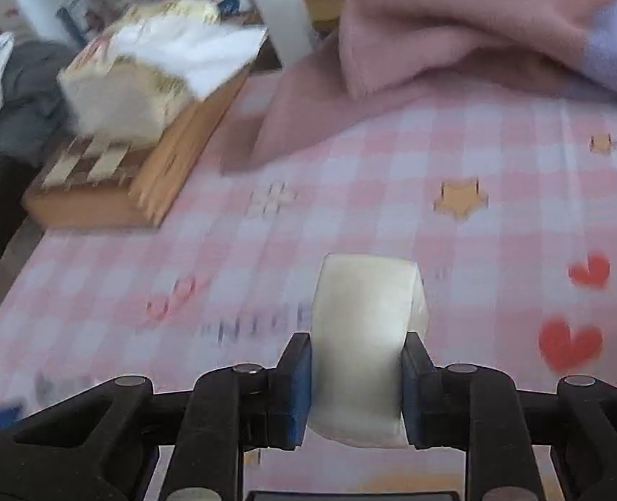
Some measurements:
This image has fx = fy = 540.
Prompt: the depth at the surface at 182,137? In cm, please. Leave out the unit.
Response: 43.9

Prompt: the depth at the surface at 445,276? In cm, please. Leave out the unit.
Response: 30.4

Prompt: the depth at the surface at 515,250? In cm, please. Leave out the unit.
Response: 29.7

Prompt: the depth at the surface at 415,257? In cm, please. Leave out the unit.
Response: 31.9

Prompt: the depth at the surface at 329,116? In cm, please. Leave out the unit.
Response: 40.8

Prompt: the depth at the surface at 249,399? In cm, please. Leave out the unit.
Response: 9.7

